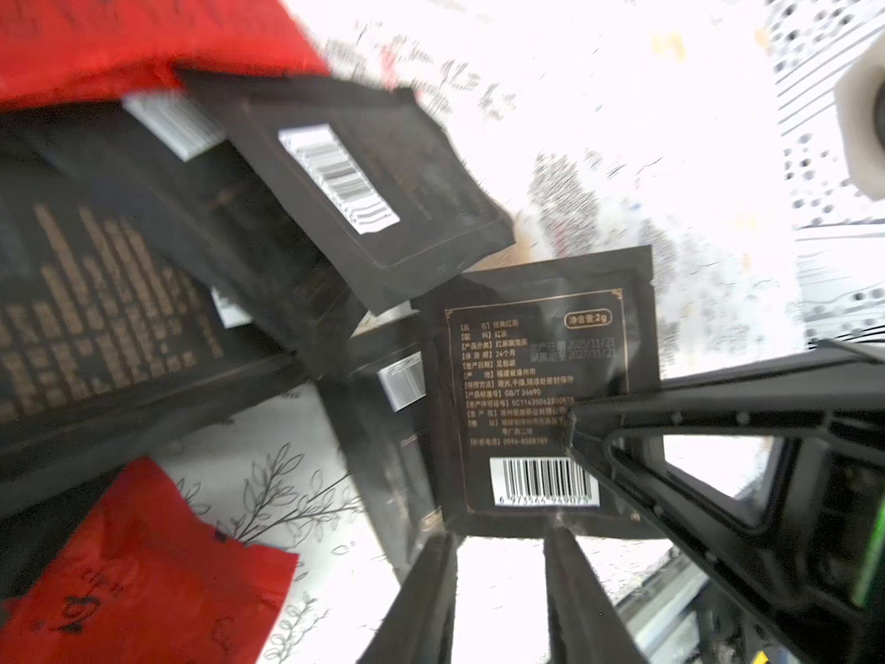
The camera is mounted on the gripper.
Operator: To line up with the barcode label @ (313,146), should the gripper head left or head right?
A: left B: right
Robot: A
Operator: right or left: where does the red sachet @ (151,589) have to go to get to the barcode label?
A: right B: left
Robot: A
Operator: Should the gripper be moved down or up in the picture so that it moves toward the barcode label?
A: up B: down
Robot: A
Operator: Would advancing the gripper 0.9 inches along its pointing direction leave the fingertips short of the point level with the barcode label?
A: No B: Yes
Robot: B
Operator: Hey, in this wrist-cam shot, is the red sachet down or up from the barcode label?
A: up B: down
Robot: B
